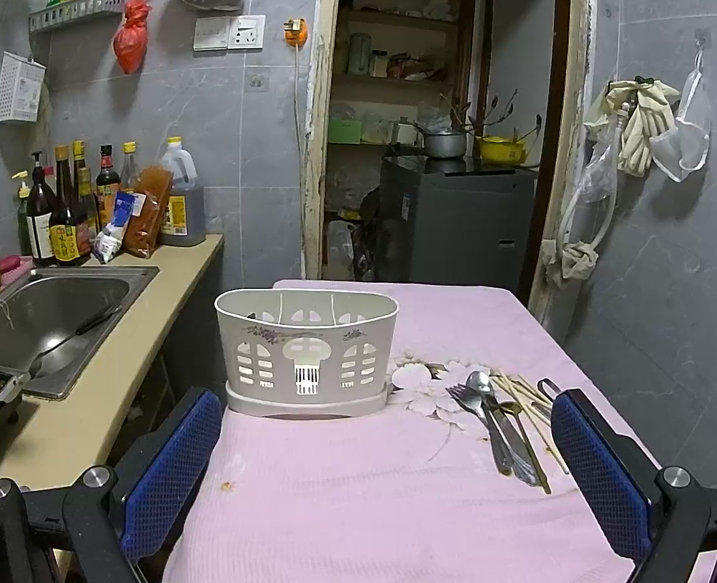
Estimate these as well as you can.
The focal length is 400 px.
The z-distance from the camera to the spot at (686, 46) is 57.2 centimeters.
The range from the camera to the pink-covered table located at (367, 508) is 31.9 centimeters.
The distance from the camera to the steel sink located at (48, 312) comes out to 68.3 centimeters.
Comparing the spot at (448, 255) with the white slotted utensil holder located at (307, 351), the nearer to the camera is the white slotted utensil holder located at (307, 351).
In this image, the depth of the spot at (526, 372) is roughly 52.0 centimeters.
The nearer to the camera, of the spot at (609, 243) and the doorway located at (446, 117), is the spot at (609, 243).
Relative to the camera, the spot at (430, 317) sits at a depth of 65.0 centimeters.
Going straight from the steel sink located at (48, 312) to the white slotted utensil holder located at (307, 351) covers 69.5 centimeters.
